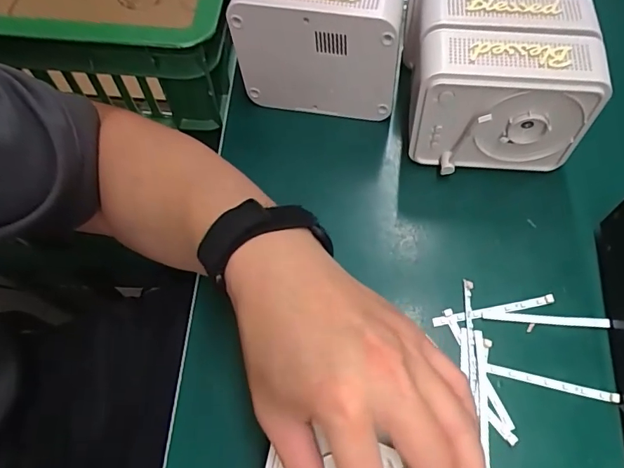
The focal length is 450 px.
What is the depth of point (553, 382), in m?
0.303
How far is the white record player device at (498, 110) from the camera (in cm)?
33.6
